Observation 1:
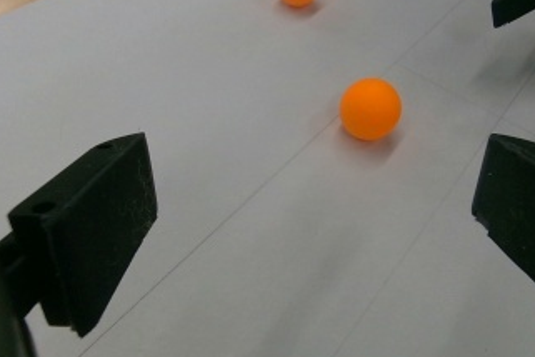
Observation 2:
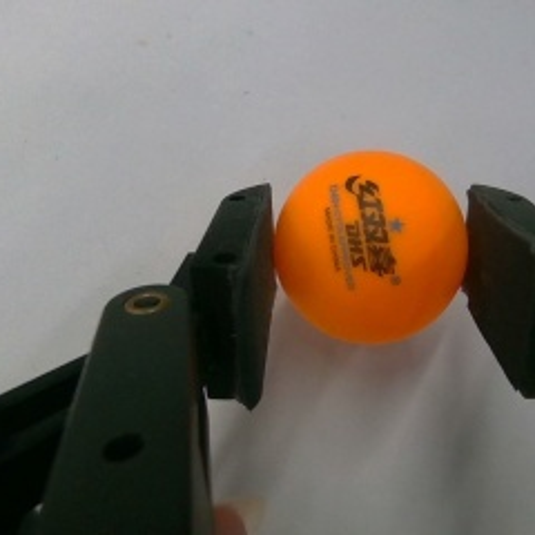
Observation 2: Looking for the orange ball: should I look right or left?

right

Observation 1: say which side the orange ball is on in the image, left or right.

right

